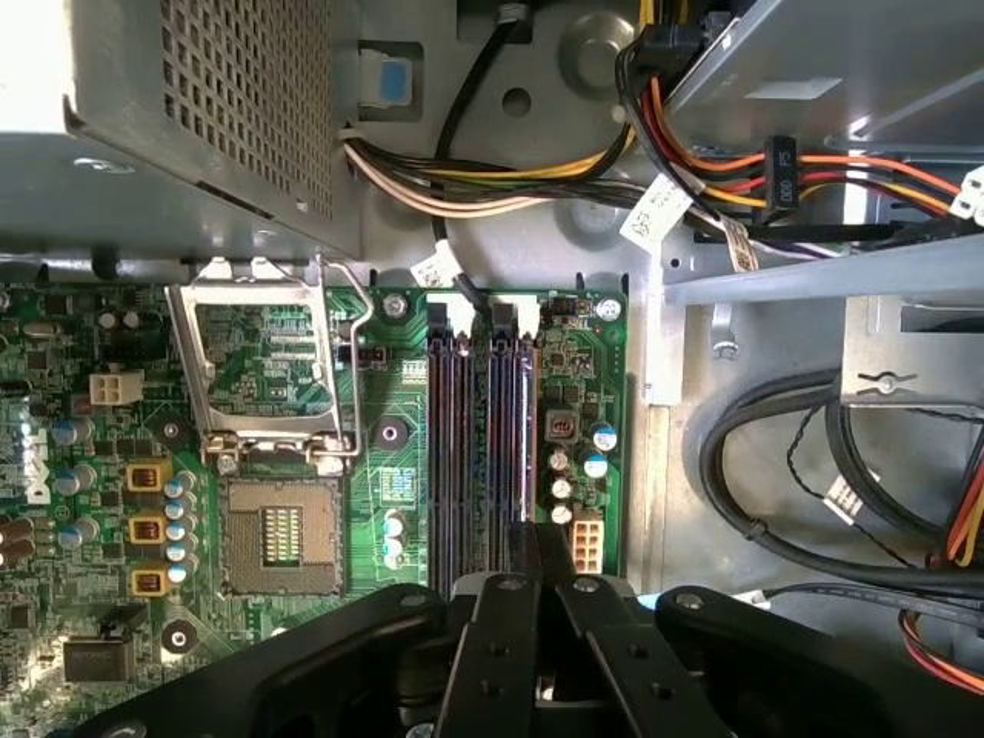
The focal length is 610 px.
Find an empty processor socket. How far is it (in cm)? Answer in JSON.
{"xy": [279, 531], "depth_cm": 21.0}
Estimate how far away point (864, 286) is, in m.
0.099
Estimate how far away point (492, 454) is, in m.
0.203
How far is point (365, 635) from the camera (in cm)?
9.7
